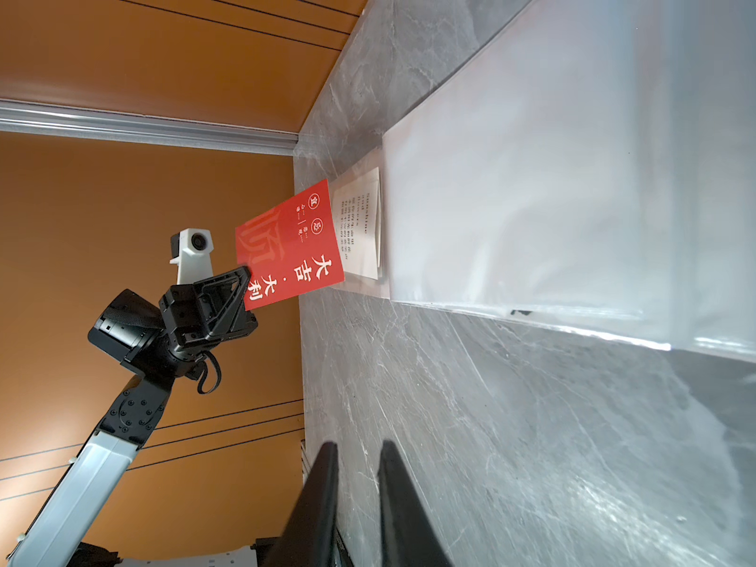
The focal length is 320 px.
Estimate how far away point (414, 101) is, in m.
0.287
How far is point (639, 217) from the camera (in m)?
0.126
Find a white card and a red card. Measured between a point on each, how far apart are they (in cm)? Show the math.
White card: at (355, 199), depth ≈ 37.2 cm
Red card: at (288, 253), depth ≈ 33.0 cm
Gap in the image plane ≈ 9.2 cm
Depth gap = 37.2 - 33.0 = 4.2 cm
Total distance = √(gap in the image plane² + depth gap²) = √(9.2² + 4.2²) = 10.1 cm
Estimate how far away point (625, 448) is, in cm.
14.3
